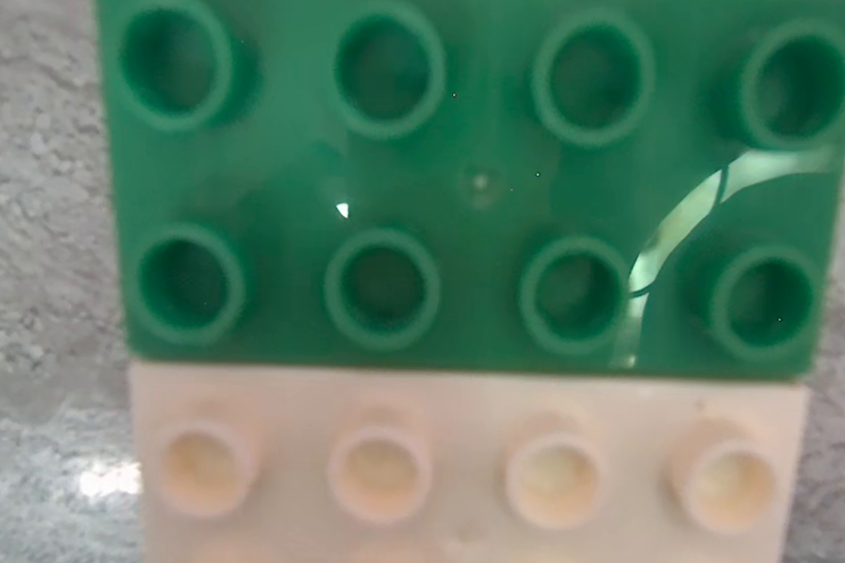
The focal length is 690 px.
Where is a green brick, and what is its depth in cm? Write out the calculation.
Position in the image: (387, 198)
Edges: (112, 156), (840, 188)
Size in the image = √((840 - 112)² + (188 - 156)²) = 729 px
Physical size ≈ 6.2 cm
Distance from the camera = focal length × physical size / size in the image = 690 × 6.2 / 729 = 5.9 cm
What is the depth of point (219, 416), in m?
0.063
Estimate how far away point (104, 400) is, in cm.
10.6
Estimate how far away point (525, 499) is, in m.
0.065
